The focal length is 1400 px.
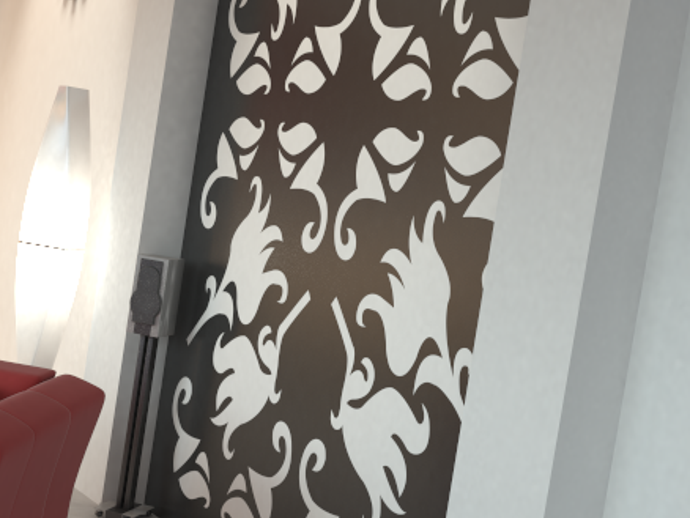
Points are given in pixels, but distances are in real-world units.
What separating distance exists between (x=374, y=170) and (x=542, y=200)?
117 centimetres

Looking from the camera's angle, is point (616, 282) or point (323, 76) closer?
point (616, 282)

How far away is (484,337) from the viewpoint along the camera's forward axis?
152 inches

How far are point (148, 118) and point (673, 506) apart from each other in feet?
10.6

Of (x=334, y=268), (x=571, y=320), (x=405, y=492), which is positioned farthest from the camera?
(x=334, y=268)

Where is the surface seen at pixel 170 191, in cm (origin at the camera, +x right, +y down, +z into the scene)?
(-75, -29, 597)

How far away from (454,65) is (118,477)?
2.56m

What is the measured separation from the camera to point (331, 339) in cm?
491

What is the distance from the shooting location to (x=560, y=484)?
141 inches

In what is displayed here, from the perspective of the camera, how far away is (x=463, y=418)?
3.89 meters

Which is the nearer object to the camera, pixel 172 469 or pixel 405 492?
pixel 405 492

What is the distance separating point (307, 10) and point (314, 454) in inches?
66.1

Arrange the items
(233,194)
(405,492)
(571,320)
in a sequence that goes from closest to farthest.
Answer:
(571,320), (405,492), (233,194)

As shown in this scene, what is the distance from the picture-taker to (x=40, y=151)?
631 centimetres

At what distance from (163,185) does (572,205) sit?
2.71 metres

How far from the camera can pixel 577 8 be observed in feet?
12.1

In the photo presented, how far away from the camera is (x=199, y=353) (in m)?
5.78

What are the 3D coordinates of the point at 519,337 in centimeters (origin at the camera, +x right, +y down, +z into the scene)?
(46, 21, 373)

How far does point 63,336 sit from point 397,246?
2.99 metres

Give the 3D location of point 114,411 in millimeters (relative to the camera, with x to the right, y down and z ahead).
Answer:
(-991, 656, 5957)

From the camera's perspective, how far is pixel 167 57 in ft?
19.3

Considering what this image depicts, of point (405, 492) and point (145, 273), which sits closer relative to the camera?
point (405, 492)

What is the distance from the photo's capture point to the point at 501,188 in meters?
3.86
